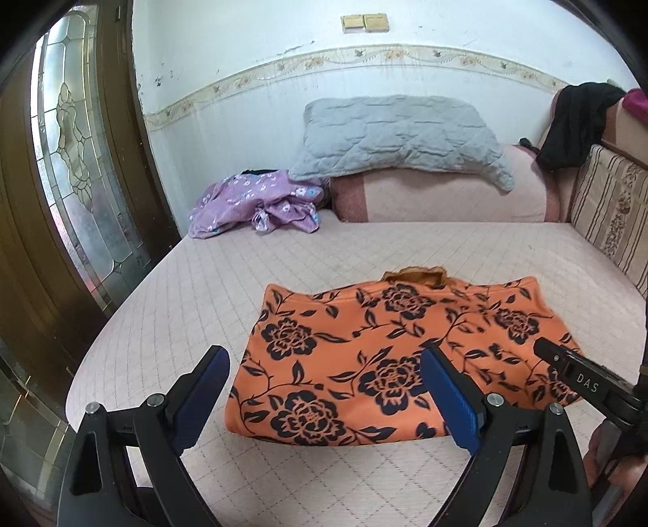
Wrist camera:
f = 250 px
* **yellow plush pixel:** not in this picture
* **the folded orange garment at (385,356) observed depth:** 28.0 centimeters
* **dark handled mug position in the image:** can't see any dark handled mug
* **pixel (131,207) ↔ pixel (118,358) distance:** 75.3 centimeters
